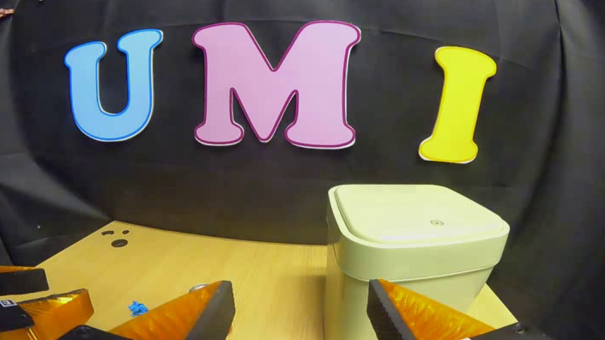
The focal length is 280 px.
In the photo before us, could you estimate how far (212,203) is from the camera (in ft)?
2.35

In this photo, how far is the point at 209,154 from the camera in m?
0.63

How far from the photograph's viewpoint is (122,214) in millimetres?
802

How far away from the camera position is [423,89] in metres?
0.54

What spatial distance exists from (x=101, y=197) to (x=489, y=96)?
3.854ft

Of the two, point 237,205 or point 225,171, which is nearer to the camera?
point 225,171

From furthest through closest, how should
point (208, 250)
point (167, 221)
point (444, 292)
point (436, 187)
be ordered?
point (167, 221) > point (208, 250) > point (436, 187) > point (444, 292)

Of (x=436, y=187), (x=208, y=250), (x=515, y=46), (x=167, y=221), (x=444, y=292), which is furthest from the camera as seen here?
(x=167, y=221)

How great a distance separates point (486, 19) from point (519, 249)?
2.454 ft

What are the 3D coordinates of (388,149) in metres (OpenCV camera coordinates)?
(0.194, -0.052, 0.600)

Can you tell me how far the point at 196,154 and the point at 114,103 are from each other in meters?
0.28

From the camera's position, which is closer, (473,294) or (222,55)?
(473,294)

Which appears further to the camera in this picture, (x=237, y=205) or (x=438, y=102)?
(x=237, y=205)

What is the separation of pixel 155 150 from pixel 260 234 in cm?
39.3

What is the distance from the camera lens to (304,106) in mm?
565

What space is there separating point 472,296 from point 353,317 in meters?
0.15

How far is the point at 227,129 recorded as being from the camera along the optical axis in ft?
1.95

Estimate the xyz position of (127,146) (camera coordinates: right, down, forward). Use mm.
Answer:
(-463, -71, 622)

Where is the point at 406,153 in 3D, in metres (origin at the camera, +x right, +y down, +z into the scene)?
(0.238, -0.044, 0.600)

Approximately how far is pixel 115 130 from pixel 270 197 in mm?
460

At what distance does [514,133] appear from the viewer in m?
0.55

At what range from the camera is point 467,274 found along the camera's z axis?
242mm

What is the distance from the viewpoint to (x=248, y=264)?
67.4 cm
